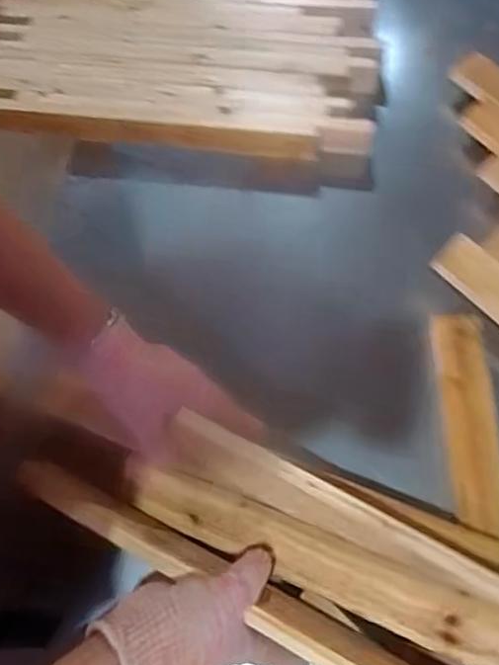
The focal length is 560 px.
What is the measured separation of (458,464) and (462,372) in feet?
0.32

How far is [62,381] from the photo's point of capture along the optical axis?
1.853 ft

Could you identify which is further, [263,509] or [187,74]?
[187,74]

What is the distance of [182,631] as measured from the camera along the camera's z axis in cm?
42.4

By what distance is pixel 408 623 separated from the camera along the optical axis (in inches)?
18.27

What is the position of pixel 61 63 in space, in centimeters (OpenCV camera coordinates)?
(-26.6, -38.2, 77.5)

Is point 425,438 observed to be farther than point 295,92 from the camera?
No

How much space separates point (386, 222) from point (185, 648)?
500mm

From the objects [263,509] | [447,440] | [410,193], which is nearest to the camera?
[263,509]

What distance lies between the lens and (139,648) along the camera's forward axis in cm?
41.3

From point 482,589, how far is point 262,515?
0.19 m

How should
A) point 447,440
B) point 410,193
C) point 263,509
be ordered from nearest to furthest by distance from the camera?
point 263,509 → point 447,440 → point 410,193

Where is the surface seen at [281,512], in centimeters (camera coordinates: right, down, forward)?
(2.9, 15.7, 50.1)

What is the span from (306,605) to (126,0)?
826 millimetres

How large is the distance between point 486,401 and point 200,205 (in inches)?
16.46

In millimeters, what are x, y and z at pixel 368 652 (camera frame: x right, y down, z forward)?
(93, 248, 447)

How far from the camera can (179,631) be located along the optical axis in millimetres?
424

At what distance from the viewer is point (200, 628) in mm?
430

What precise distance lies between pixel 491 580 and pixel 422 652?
0.10 metres

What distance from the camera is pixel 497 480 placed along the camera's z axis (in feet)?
1.78

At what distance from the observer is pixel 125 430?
54.8cm

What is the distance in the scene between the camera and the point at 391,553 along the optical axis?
46.6 centimetres
